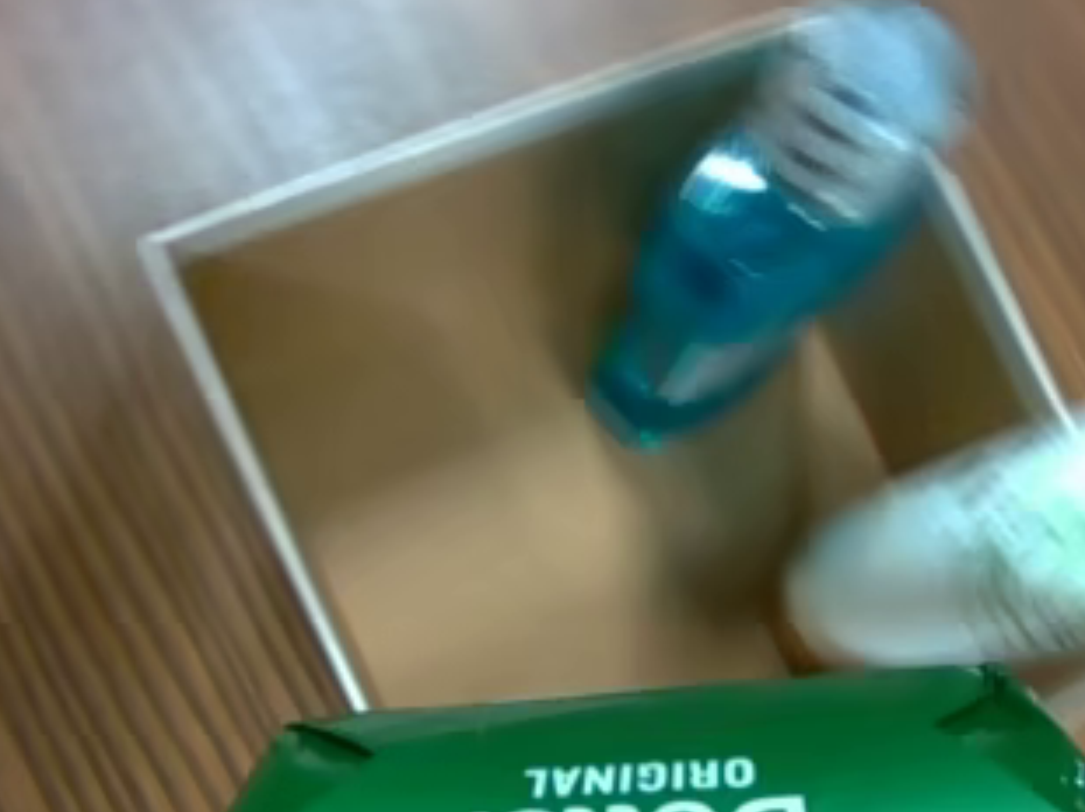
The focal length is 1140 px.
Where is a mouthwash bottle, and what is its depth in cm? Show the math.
Pixel: (792, 208)
Edges: (695, 167), (854, 281)
Apparent size = sqrt((854 - 695)^2 + (281 - 167)^2) = 196 px
Real size ≈ 4.3 cm
Depth = focal length * real size / apparent size = 1140 * 4.3 / 196 = 25.0 cm
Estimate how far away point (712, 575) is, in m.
0.368
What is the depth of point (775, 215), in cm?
23.5
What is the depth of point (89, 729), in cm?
32.3
